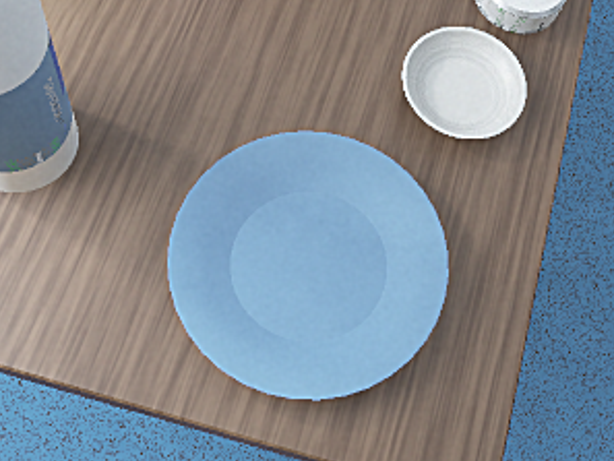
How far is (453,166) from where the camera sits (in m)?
0.793

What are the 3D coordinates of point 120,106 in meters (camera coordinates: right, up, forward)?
(-0.152, 0.103, 0.784)

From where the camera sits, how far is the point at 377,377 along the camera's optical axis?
70.5 cm

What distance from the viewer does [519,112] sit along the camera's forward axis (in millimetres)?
791

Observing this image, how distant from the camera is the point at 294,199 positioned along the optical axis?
2.511 ft

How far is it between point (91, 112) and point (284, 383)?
27.3 centimetres

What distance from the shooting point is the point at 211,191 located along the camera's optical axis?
74.7 centimetres

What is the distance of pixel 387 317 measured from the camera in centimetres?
73.4

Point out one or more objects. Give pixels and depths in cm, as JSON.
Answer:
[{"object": "bowl", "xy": [464, 83], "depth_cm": 81.7}]

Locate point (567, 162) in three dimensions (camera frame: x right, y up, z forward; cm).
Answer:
(42.4, 11.0, 148.6)

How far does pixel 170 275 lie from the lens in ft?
2.353

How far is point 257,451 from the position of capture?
129.5 centimetres
